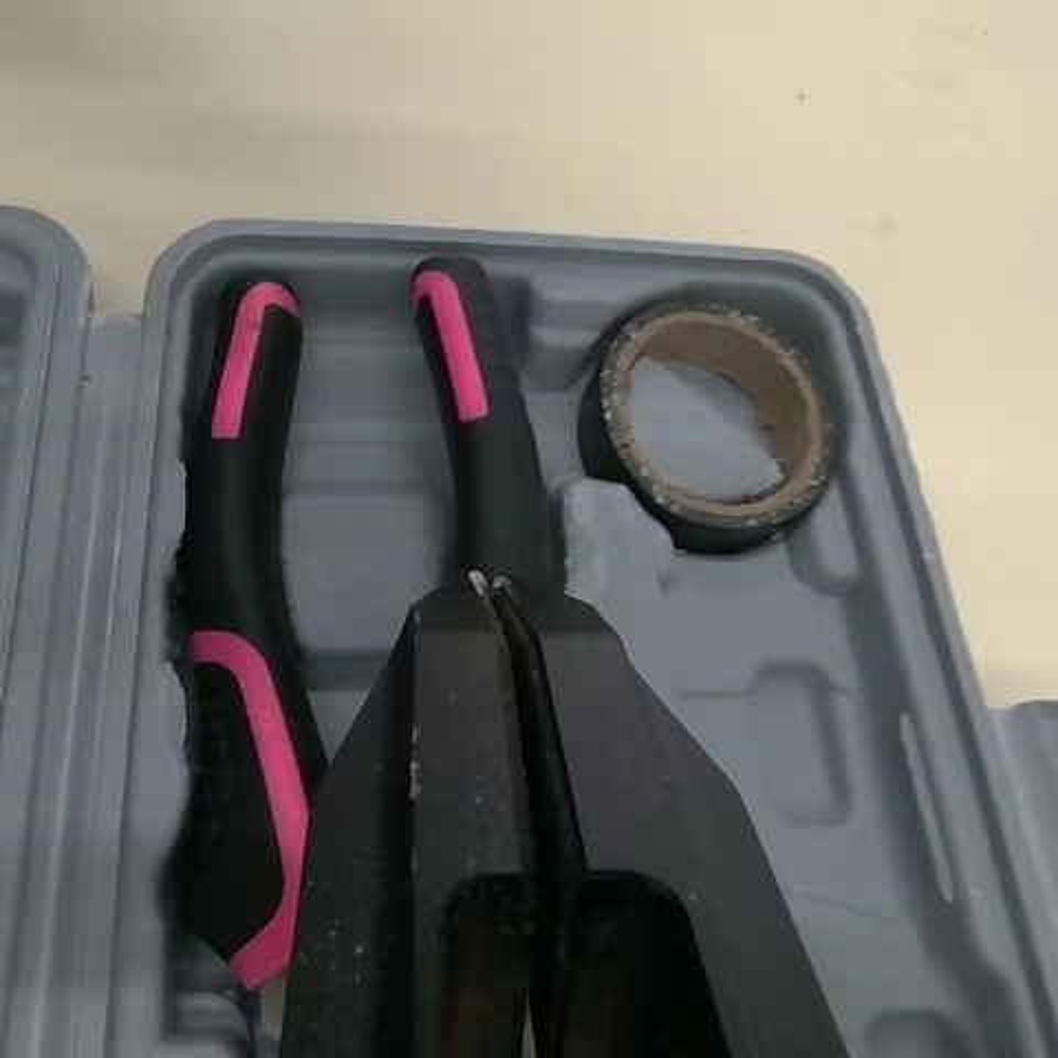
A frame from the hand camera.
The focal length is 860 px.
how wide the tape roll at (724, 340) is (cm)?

4.2

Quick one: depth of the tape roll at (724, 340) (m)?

0.148

